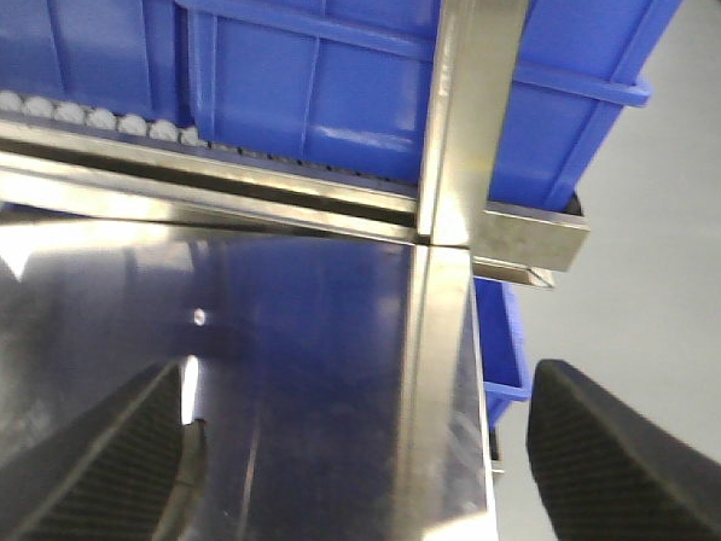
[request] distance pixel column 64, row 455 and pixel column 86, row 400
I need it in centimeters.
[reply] 43.1
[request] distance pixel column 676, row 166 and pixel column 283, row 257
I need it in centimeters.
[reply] 178.2
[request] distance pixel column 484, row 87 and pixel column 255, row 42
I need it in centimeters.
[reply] 24.2
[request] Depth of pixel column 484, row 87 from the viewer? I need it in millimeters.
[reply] 512
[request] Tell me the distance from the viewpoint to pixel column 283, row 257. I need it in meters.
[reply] 0.598
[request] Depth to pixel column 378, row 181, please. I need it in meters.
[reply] 0.670
